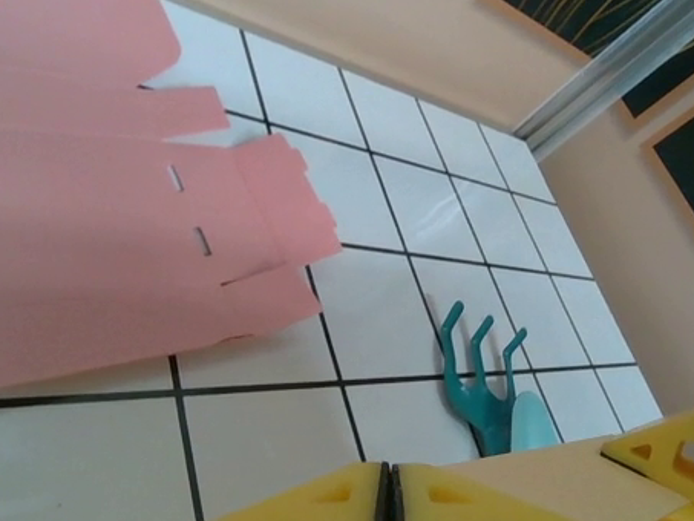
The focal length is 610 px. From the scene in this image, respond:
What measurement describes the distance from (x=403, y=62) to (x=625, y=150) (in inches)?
11.51

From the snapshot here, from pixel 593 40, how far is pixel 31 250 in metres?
0.627

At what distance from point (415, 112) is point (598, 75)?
268 mm

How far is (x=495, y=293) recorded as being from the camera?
50.8 centimetres

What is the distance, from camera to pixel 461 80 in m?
0.668

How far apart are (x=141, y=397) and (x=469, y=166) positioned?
42.3cm

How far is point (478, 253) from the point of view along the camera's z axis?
526mm

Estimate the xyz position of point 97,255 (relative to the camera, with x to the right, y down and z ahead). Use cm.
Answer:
(-12.1, -0.2, 30.1)

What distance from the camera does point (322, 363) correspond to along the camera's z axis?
35.2 centimetres

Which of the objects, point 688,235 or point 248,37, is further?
point 688,235

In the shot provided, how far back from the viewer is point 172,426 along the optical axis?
0.916 feet

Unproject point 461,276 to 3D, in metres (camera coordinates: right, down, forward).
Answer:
(0.094, 0.013, 0.491)

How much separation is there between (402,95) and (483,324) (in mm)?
265

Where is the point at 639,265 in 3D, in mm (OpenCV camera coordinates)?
(332, 6, 667)

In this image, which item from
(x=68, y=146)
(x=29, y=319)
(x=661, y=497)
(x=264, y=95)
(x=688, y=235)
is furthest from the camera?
(x=688, y=235)

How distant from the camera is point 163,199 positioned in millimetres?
343

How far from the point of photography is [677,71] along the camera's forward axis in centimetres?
66.2

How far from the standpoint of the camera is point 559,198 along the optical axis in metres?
0.754

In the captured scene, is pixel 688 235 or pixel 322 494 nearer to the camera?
pixel 322 494

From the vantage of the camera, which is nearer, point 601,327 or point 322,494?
point 322,494

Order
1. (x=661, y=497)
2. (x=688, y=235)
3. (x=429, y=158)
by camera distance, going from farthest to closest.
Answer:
(x=688, y=235), (x=429, y=158), (x=661, y=497)

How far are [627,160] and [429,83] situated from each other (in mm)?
256

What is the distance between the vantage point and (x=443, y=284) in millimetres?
469
